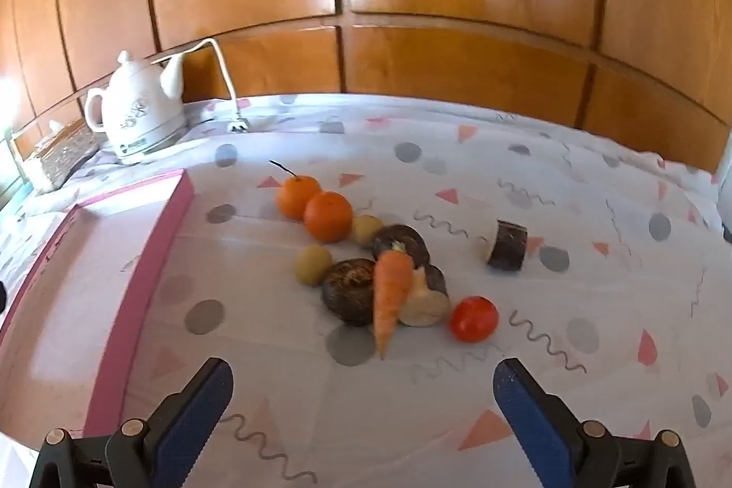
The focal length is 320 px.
If a divider is placed between the white electric kettle and the tangerine at 327,218, on which side of it in the image does the white electric kettle end up, left or right?
A. right
B. left
B
Would a robot that believes the tangerine at 327,218 is further right than the white electric kettle in this view be mistaken?
A. yes
B. no
B
Suppose you list the objects from nearest to farthest relative to the camera. Is the white electric kettle listed later than the red tomato at 474,319?
A. yes
B. no
A
With one ping from a sonar on the camera, would it pick up the echo off the white electric kettle after the one off the tangerine at 327,218?
A. yes
B. no
A
